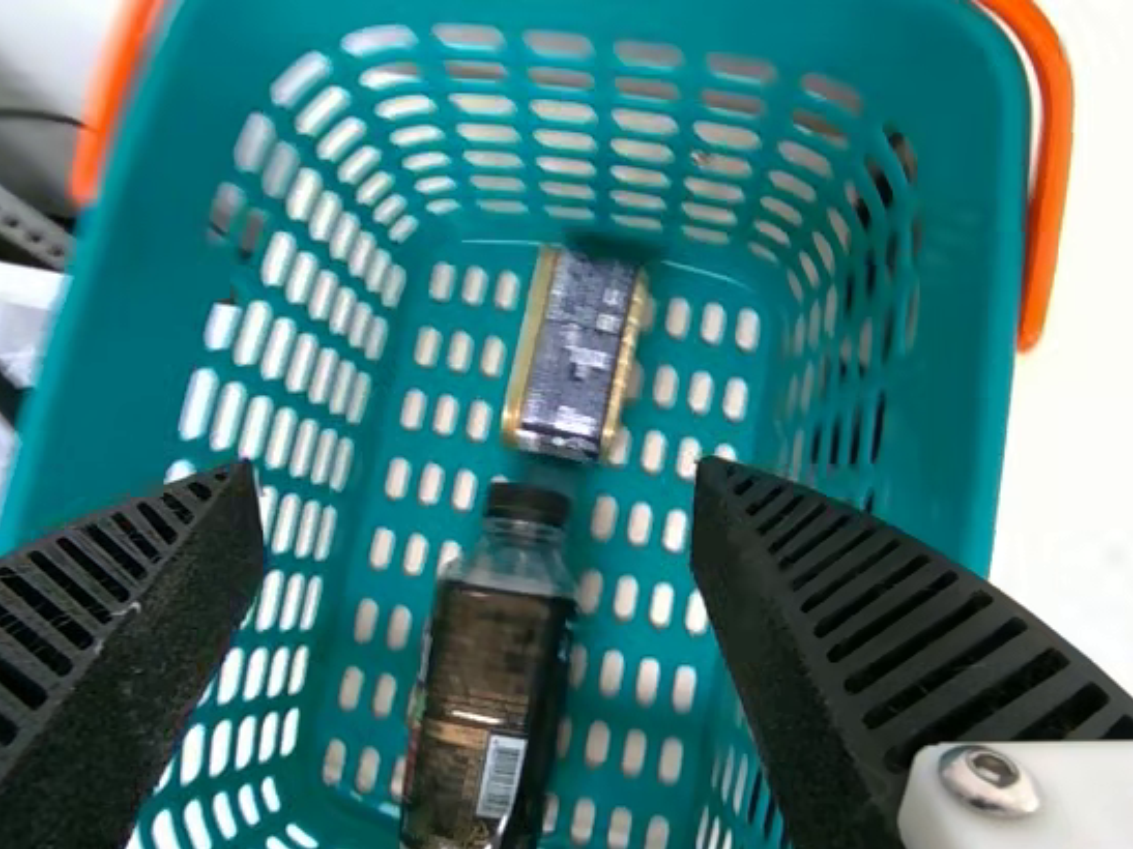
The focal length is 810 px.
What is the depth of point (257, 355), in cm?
31.6
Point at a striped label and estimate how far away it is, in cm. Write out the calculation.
Location: (500, 777)
Endpoints: (492, 819), (508, 738)
Span in pixels = sqrt((508 - 492)^2 + (819 - 738)^2) = 83 px
True span ≈ 3.3 cm
Distance from the camera = focal length * true span / span in pixels = 810 * 3.3 / 83 = 32.2 cm
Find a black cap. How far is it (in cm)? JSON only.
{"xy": [531, 506], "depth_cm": 36.1}
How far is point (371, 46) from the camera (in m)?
0.308
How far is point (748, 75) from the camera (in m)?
0.292
